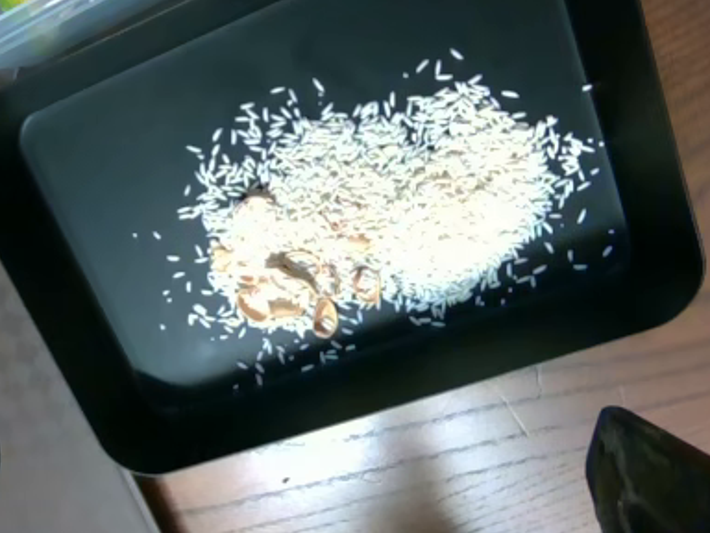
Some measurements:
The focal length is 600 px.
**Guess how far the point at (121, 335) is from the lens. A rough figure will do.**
30 centimetres

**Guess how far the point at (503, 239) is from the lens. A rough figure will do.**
28 centimetres

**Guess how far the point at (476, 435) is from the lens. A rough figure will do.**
32 centimetres

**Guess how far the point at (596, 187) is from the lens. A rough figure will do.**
28 centimetres

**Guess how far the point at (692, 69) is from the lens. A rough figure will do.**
26 centimetres

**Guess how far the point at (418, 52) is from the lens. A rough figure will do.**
25 centimetres

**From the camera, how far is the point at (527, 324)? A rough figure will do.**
29 centimetres

